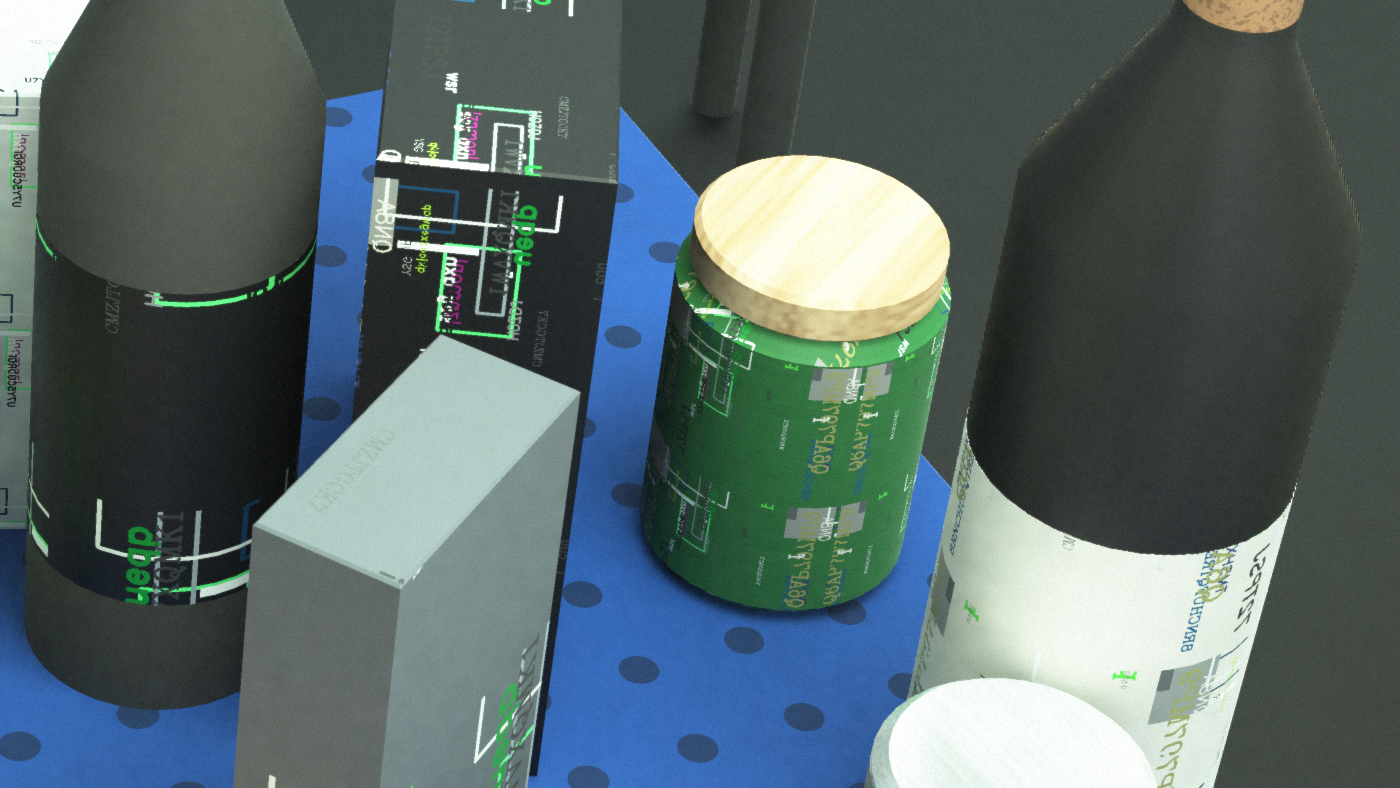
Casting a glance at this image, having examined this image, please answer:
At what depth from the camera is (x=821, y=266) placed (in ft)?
3.91

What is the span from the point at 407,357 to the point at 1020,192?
0.564 feet

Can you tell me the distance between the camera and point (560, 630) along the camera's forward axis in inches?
48.62

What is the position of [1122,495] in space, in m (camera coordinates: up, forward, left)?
(-0.026, 1.040, -0.106)

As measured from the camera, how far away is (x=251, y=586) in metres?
0.99

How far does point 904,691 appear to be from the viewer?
4.044 feet

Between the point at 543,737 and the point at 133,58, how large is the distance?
0.818 feet

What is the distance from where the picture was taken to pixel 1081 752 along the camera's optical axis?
1.06 metres

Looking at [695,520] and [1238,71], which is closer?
[1238,71]

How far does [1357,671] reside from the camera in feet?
7.36

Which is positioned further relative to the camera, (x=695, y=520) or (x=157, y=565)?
(x=695, y=520)

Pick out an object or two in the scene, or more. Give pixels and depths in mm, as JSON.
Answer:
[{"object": "jar", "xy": [795, 383], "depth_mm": 1192}]

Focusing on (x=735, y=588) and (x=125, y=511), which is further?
(x=735, y=588)

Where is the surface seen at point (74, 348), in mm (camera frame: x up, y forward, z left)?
(12, 1116, 169)

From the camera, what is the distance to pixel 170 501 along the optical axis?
113.8cm

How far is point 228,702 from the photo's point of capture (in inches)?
46.95

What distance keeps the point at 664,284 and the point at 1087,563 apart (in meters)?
0.35

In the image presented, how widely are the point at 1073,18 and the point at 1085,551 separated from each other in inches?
67.20
